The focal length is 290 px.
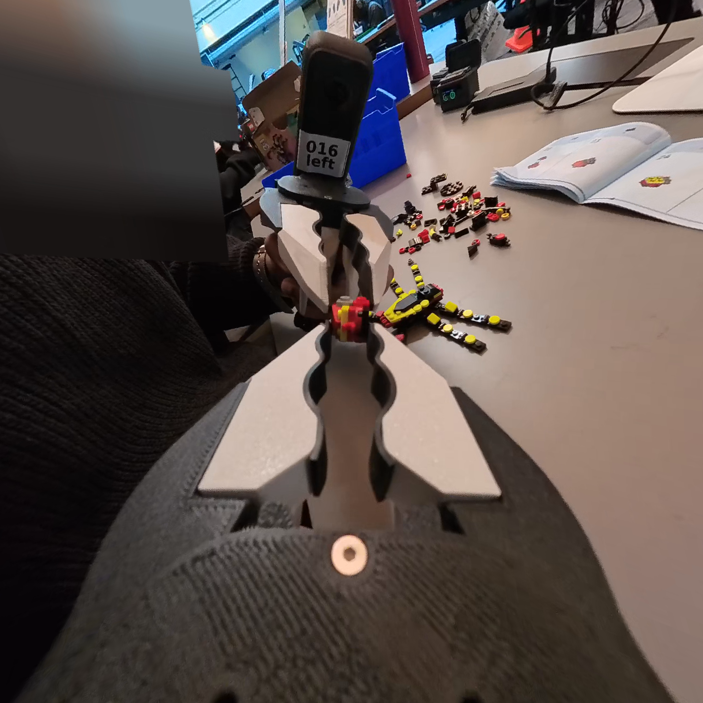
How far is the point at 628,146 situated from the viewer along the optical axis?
292mm

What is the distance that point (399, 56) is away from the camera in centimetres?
75.8

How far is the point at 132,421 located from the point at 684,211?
0.460 meters

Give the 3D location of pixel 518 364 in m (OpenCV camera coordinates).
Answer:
(0.124, 0.009, 0.219)

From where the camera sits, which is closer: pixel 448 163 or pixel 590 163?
pixel 590 163

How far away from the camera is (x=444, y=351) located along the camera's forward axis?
0.838 ft

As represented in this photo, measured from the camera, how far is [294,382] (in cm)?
9.4

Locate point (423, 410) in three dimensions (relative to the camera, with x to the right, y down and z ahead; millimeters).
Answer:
(21, 17, 84)

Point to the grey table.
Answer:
(570,380)

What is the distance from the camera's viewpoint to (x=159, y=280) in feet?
0.932

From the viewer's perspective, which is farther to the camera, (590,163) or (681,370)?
(590,163)

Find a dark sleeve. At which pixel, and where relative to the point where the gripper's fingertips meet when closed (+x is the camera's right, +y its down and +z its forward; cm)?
[95, 380], offset (-17.4, 3.4, 4.7)

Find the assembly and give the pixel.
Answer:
(352, 320)

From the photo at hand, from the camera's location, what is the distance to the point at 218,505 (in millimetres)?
61

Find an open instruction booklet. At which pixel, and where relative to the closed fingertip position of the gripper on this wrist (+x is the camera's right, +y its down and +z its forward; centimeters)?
(608, 171), offset (25.4, -16.3, 13.8)

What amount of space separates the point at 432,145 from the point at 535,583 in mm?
704

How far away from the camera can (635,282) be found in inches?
8.61

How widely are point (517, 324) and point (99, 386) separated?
1.030 feet

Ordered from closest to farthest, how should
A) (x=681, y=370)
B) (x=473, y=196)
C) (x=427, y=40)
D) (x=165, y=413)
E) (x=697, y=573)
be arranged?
(x=697, y=573)
(x=681, y=370)
(x=165, y=413)
(x=473, y=196)
(x=427, y=40)

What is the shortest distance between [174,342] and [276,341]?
12.9 centimetres

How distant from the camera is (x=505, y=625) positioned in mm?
42
